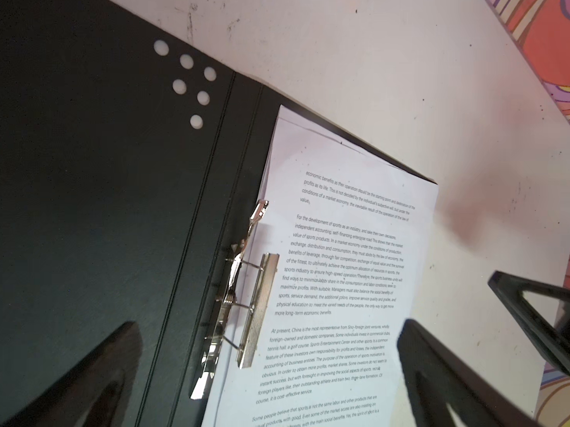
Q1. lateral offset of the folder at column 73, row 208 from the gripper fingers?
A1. left by 9.8 cm

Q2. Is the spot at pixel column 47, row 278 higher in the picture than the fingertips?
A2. yes

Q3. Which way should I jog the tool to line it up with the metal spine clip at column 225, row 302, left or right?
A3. left

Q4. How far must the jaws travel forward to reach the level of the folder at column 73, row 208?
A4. 5.7 cm

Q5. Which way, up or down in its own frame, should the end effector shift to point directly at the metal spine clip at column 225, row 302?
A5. down

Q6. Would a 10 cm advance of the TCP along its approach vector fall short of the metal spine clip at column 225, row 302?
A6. no

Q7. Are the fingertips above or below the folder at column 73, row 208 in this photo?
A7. below

